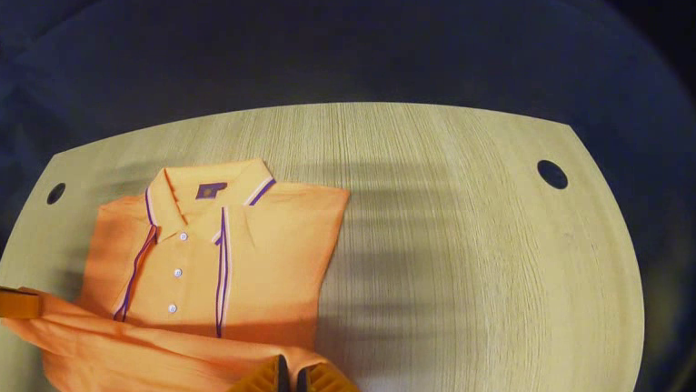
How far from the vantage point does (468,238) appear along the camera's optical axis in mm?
287

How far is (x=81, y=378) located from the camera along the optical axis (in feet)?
0.402

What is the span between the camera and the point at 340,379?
0.107 m

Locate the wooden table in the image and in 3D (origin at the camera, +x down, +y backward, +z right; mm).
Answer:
(476, 286), at (93, -254, 130)

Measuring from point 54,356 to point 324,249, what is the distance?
12.03 inches

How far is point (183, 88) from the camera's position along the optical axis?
36.0 centimetres

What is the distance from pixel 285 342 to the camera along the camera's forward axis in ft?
0.699

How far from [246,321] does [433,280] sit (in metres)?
0.178

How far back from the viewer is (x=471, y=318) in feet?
0.768

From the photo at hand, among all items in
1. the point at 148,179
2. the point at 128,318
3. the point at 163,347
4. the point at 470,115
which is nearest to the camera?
the point at 163,347

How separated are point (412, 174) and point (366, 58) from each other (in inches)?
7.18

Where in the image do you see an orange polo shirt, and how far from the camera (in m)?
(257,250), 0.266 m

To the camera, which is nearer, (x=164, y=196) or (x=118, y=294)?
(x=118, y=294)

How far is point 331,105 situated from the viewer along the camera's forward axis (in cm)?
42.4

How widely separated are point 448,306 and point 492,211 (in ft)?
0.448

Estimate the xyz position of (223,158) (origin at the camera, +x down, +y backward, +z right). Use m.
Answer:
(-0.060, -0.356, -0.159)

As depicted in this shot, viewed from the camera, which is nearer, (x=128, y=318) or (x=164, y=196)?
(x=128, y=318)

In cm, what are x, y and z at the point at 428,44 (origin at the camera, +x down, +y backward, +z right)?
(-22.5, -32.2, 11.5)

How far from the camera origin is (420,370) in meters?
0.204
